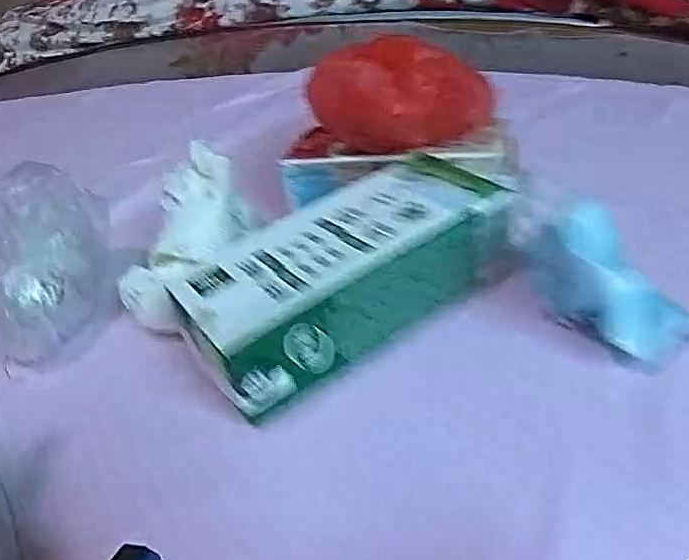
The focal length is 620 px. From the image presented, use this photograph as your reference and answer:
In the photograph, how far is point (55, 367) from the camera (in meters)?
0.26

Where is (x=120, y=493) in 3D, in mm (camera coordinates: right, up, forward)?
(-79, -70, 193)

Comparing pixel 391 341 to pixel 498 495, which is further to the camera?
pixel 391 341

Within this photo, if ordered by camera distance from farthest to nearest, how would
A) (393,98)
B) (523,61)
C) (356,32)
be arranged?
(356,32) → (523,61) → (393,98)

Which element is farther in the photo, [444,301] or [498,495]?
[444,301]

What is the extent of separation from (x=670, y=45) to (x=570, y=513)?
444mm

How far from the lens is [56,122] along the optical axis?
55.3 centimetres

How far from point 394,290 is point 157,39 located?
547 millimetres

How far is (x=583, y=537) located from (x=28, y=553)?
7.16 inches

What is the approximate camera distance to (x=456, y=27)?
1.683 ft

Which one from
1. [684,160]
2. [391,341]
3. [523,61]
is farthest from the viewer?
[523,61]

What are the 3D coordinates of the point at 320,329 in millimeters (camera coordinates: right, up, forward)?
(-8, -17, 207)

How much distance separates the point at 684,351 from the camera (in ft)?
0.66

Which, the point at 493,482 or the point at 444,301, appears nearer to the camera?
the point at 493,482

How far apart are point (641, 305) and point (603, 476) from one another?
6.1 centimetres

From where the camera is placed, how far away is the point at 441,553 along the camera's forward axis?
0.514 ft

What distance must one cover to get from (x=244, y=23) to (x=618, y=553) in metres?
0.59

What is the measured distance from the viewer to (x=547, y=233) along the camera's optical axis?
0.20 meters

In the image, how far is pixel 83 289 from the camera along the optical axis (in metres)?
0.27

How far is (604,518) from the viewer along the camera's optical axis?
154mm

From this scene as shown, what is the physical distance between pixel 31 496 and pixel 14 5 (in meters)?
2.96

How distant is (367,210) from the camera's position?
23.8cm

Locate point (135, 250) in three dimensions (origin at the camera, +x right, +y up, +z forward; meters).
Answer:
(-0.114, 0.018, 0.323)
